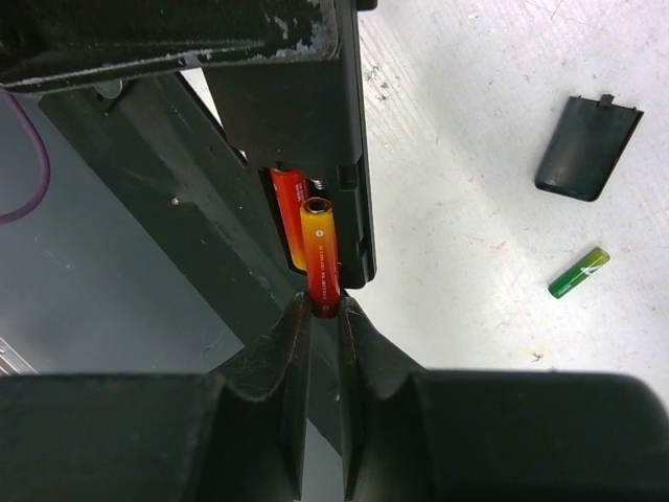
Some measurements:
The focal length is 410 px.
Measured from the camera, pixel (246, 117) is 4 in away.
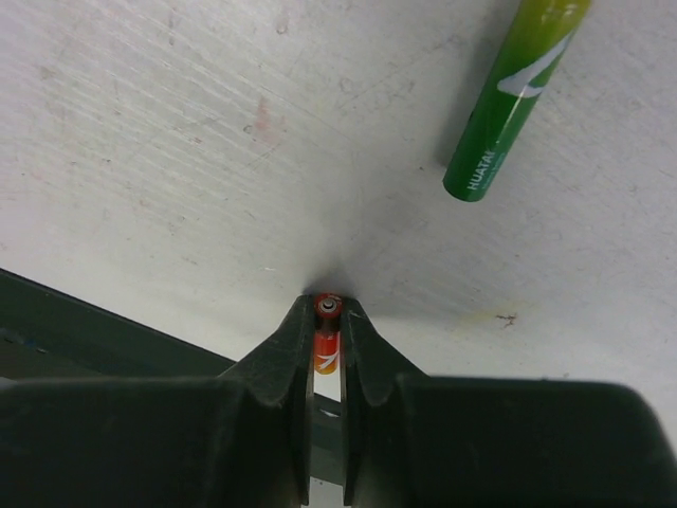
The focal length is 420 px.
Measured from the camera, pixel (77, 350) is 9 in away.
